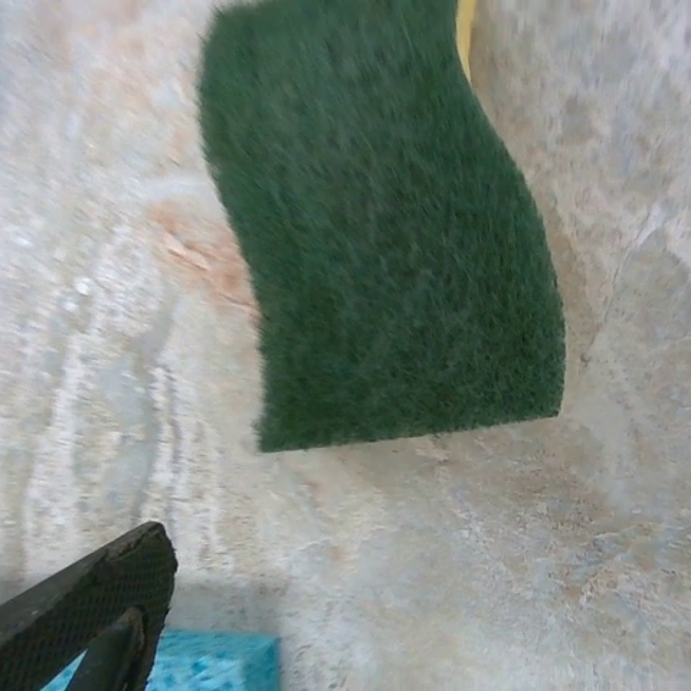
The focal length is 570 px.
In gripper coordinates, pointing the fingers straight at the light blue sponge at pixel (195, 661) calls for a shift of 6 cm to the left and 5 cm down.
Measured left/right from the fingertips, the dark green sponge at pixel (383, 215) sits 1 cm to the left.
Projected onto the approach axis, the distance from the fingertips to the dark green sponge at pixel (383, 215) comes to 5 cm.
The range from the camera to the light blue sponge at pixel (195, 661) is 13 cm.
